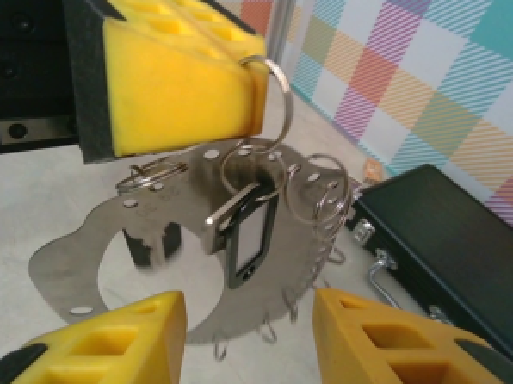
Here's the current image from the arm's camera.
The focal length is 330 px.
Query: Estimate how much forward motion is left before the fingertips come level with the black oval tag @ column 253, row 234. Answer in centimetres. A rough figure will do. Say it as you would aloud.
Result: two centimetres
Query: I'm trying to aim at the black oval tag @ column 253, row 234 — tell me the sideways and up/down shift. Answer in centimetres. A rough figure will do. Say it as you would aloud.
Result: zero centimetres to the right; one centimetre up
